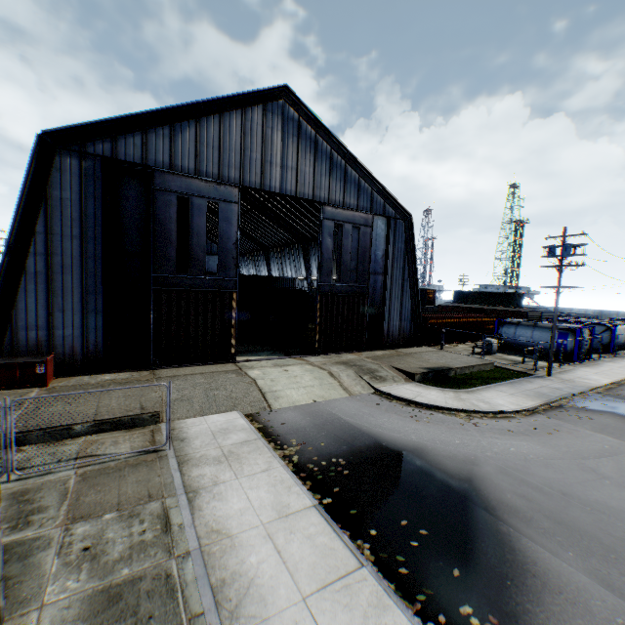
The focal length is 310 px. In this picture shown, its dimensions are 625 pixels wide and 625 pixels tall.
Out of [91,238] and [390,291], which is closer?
[91,238]

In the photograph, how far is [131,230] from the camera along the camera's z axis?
1631cm

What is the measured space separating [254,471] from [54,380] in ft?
38.2

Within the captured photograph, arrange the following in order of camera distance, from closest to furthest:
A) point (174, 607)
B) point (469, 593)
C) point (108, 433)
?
1. point (174, 607)
2. point (469, 593)
3. point (108, 433)

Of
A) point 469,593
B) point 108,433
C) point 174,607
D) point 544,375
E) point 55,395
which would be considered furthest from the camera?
point 544,375

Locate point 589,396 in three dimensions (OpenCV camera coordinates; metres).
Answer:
(15.71, 4.79, 17.73)

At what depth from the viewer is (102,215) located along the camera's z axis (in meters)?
15.1

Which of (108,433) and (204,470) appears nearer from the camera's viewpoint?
(204,470)

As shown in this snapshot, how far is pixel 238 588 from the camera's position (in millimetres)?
5453

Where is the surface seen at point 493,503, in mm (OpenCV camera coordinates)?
(4801, 5059, 8281)

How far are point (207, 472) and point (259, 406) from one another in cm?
518

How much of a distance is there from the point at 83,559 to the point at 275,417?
771 centimetres

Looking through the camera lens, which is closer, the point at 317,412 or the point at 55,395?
the point at 55,395

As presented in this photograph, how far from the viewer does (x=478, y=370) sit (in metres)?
21.6

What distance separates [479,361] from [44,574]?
940 inches

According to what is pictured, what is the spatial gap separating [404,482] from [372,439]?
8.34 ft

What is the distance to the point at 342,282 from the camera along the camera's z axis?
2266cm

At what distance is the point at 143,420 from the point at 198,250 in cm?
964

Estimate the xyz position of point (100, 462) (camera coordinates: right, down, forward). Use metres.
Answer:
(-6.11, 4.31, 8.99)

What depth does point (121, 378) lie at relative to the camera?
593 inches

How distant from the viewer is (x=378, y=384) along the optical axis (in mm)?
17438

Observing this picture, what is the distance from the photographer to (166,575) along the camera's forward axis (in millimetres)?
5629

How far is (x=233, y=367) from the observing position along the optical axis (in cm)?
1791
